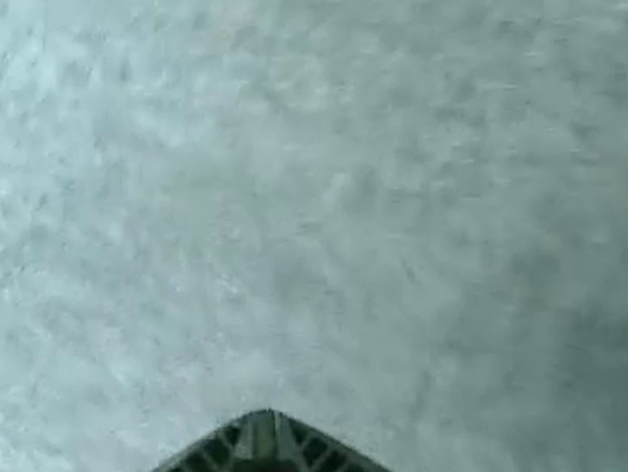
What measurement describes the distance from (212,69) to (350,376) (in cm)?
13.6

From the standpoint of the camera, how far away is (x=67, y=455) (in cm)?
28.9

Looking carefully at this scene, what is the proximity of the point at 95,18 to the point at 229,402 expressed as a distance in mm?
169

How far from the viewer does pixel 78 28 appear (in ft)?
1.093

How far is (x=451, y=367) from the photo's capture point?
0.280 meters

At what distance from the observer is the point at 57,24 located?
335 mm

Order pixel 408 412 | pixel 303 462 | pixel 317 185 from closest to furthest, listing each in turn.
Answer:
pixel 303 462
pixel 408 412
pixel 317 185

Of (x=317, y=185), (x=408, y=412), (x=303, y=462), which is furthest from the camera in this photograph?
(x=317, y=185)

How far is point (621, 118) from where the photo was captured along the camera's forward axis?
0.295m

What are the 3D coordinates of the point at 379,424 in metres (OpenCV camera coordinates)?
(0.024, 0.069, 0.278)

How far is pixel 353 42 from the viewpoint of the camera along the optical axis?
317 mm

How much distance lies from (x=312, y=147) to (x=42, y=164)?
11.0cm

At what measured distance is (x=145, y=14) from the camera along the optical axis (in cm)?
33.1

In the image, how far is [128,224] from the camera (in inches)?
12.16

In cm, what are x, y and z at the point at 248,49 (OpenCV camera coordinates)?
(-2.6, -7.5, 32.2)

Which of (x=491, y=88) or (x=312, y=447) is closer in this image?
(x=312, y=447)

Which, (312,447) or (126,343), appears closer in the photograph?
(312,447)

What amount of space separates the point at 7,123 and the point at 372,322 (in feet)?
0.561

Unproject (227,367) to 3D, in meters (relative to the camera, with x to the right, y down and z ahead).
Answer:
(-0.033, 0.050, 0.290)

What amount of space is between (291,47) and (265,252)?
8.5 centimetres

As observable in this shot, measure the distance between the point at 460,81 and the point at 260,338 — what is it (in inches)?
4.95

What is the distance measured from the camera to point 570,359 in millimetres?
276

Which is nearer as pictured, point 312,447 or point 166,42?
point 312,447
